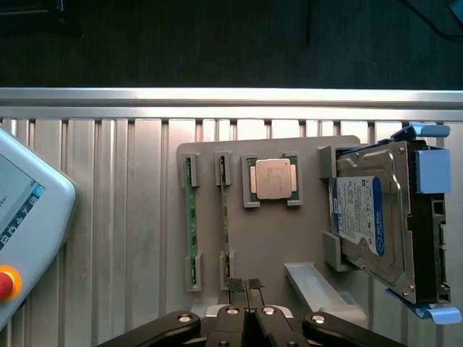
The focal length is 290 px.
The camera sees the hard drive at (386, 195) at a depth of 19.6 cm.
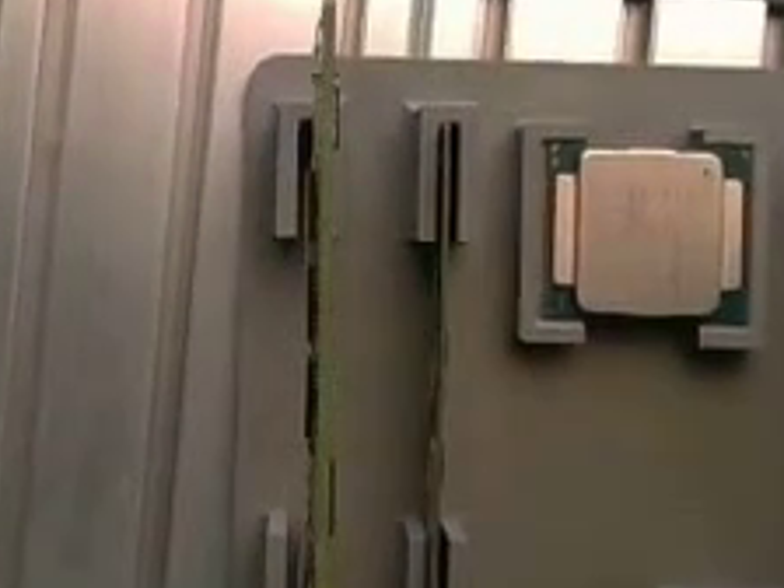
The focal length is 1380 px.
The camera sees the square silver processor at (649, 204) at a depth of 36.0 cm.
